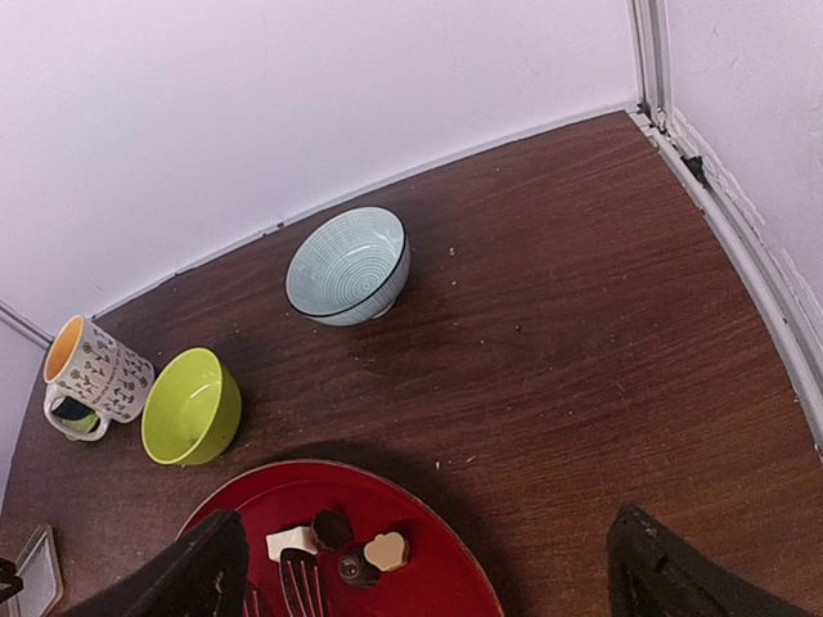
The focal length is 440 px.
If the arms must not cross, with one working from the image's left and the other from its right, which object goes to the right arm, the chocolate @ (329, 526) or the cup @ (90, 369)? the chocolate
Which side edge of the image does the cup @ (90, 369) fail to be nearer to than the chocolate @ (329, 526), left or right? right
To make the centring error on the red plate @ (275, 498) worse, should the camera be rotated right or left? right
